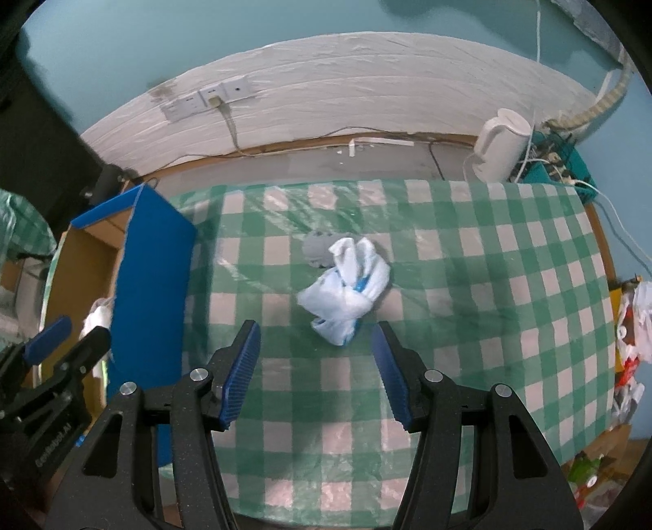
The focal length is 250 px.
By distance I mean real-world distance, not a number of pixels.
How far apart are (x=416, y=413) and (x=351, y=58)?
0.767 meters

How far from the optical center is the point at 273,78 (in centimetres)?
59.0

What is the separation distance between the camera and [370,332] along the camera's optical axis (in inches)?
9.91

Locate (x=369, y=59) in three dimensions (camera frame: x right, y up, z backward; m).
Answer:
(0.151, 0.566, -0.516)

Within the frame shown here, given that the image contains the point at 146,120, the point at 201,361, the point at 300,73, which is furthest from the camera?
the point at 146,120

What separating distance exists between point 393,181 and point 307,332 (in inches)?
8.01

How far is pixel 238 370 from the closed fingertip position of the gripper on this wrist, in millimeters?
54

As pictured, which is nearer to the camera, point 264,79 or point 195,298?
point 195,298

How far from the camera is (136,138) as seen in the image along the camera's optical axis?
0.737 metres

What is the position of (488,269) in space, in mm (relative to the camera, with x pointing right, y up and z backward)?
(208, -6, -251)

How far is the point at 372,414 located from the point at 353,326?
0.095 m

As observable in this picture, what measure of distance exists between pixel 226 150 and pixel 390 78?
64.9cm

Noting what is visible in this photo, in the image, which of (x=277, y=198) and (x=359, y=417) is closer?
(x=359, y=417)

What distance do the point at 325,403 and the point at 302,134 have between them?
2.729 ft

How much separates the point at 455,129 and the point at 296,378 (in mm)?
912

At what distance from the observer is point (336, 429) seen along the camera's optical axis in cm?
21.4

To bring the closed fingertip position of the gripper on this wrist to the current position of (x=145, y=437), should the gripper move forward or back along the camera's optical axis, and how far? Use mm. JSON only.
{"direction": "back", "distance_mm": 78}

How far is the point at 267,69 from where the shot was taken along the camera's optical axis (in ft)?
1.832

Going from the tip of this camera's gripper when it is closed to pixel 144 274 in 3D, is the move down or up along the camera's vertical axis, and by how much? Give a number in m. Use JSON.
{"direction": "up", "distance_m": 0.025}

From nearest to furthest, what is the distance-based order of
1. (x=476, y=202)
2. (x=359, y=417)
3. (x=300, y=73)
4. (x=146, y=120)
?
(x=359, y=417) → (x=476, y=202) → (x=300, y=73) → (x=146, y=120)

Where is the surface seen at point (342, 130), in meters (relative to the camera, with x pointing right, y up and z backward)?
(0.093, 0.461, -0.781)

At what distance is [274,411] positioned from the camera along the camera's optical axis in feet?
0.739

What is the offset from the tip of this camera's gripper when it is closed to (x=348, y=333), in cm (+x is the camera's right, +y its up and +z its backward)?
(3.2, -3.1, -11.0)

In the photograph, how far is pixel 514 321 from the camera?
0.224 metres

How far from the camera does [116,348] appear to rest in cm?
15.9

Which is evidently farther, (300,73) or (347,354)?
(300,73)

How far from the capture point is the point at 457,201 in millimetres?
271
